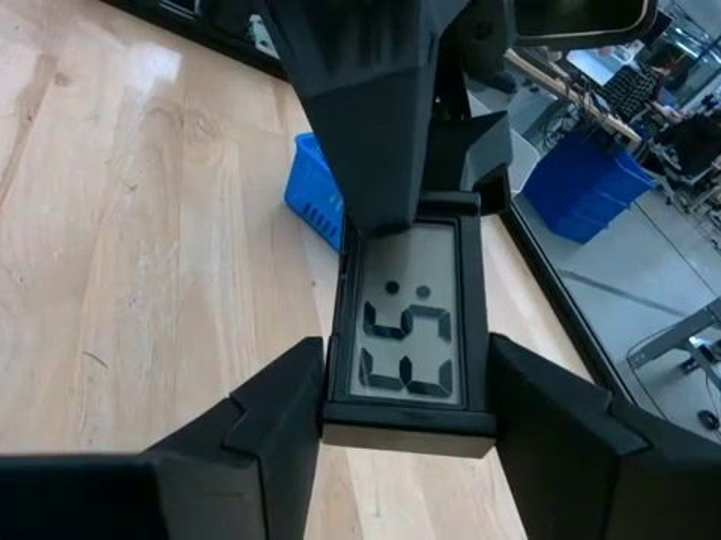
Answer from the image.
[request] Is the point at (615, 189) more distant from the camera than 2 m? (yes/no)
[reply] Yes.
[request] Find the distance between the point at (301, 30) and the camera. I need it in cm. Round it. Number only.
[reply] 11
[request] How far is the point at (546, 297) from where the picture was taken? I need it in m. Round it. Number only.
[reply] 0.53
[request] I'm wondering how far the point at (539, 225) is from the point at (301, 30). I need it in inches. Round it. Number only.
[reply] 133
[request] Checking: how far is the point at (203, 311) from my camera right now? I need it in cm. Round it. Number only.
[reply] 28
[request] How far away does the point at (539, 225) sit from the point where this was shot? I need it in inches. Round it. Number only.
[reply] 128
